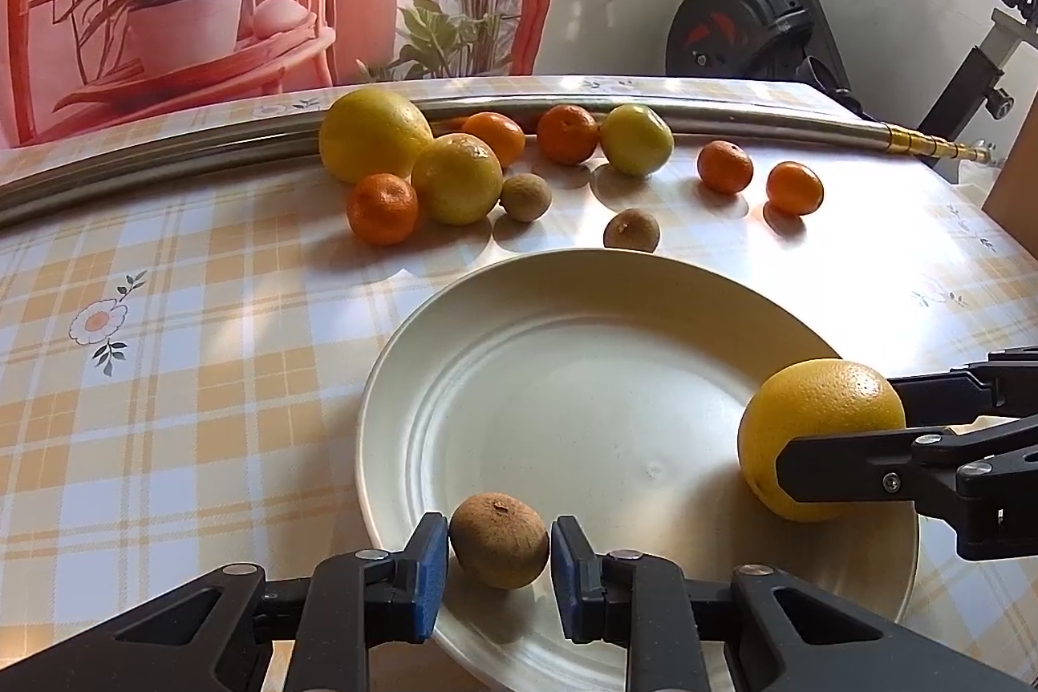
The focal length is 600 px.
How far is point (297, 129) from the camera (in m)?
0.32
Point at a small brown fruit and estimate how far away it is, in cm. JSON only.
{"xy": [496, 532], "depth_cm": 14.4}
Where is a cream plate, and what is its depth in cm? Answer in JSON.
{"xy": [589, 384], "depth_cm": 22.9}
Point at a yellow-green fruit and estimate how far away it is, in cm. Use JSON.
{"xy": [371, 131], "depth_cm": 28.7}
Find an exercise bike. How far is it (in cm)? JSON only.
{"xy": [749, 22], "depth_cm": 105.5}
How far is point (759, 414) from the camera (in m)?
0.18
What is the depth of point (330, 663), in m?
0.07
